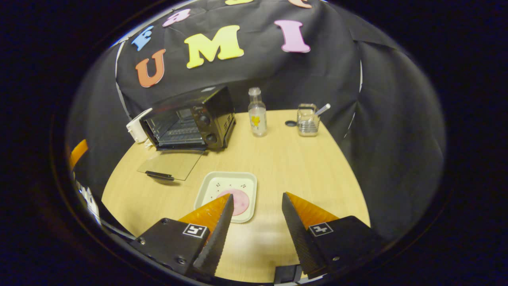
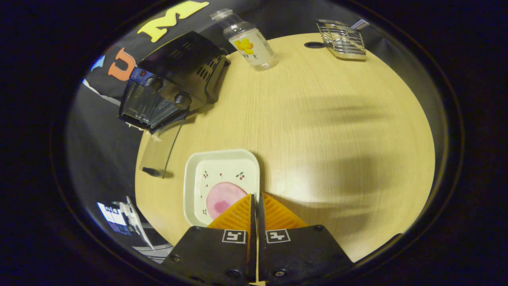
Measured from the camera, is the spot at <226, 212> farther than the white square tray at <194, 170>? No
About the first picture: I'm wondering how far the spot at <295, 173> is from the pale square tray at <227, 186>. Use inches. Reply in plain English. roughly 7.1 in
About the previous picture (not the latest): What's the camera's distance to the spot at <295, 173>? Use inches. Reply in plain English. 12.2 in, roughly.
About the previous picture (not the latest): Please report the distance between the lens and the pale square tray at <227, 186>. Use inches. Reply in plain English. Maybe 11.9 in.
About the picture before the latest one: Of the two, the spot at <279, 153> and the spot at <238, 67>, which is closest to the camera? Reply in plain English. That would be the spot at <279, 153>.
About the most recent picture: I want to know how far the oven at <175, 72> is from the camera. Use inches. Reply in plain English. I'd say 5.7 in.
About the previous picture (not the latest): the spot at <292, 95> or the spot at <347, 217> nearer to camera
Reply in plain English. the spot at <347, 217>
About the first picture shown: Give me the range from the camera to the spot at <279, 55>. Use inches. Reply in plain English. About 18.1 in.
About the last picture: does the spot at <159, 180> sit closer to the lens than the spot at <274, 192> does No
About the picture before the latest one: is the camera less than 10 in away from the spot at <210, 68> No
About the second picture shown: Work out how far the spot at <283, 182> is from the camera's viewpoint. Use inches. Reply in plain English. Somewhere near 5.4 in.
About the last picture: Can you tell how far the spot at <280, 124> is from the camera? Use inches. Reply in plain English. That's 6.3 in.
